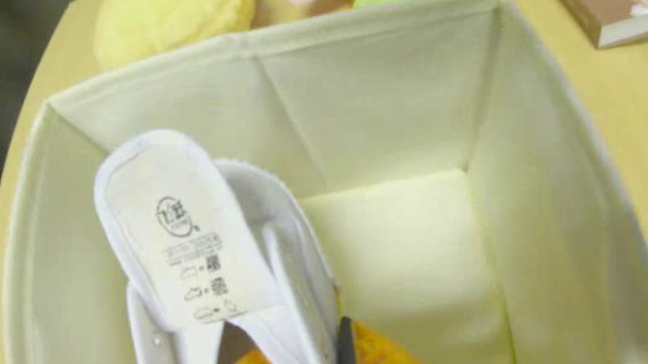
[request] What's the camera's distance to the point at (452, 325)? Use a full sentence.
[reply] In camera coordinates, the point at (452, 325) has a depth of 8.9 in.
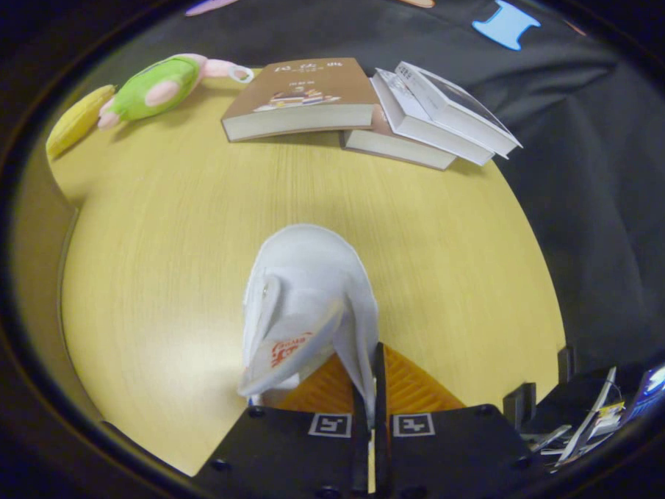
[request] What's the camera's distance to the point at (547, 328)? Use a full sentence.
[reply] In camera coordinates, the point at (547, 328) has a depth of 9.8 in.
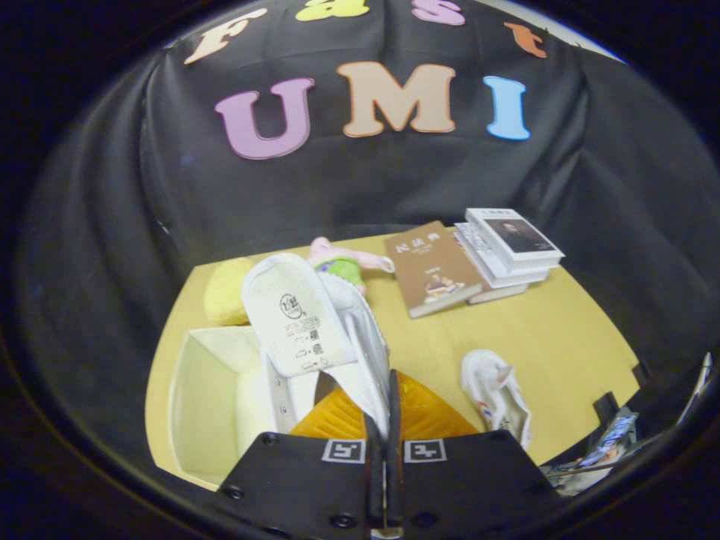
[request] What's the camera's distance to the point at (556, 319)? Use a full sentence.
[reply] In camera coordinates, the point at (556, 319) has a depth of 16.9 in.
